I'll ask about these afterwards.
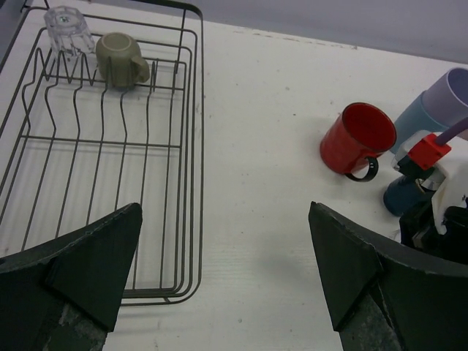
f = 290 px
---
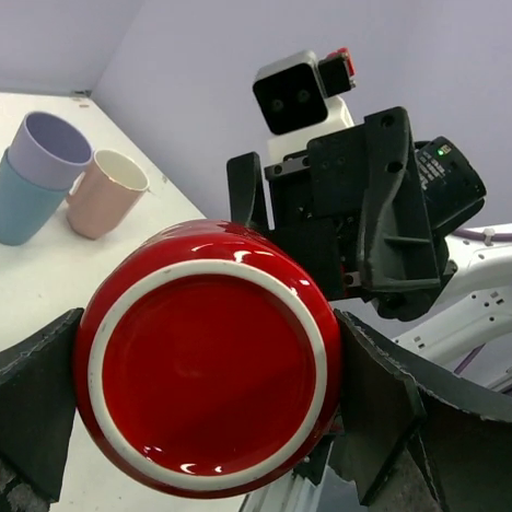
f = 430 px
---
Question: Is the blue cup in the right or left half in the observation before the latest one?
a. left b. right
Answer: b

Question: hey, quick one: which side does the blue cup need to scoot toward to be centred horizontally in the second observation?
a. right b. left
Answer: a

